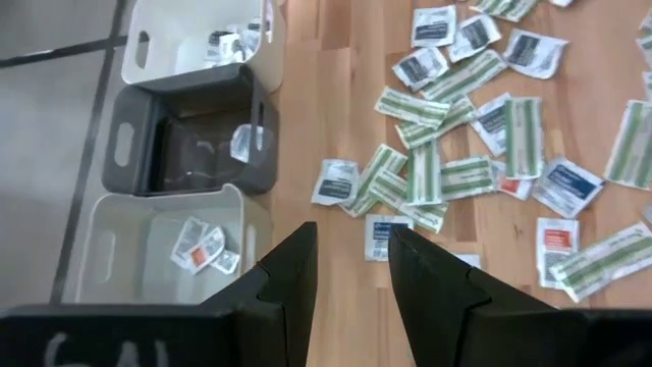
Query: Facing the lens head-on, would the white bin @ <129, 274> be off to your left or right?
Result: Right.
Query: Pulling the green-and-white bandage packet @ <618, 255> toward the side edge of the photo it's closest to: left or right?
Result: Right.
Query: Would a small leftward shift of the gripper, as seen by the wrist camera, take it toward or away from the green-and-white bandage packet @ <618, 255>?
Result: Away from.
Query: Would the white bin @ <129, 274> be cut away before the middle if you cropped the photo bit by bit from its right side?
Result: No.
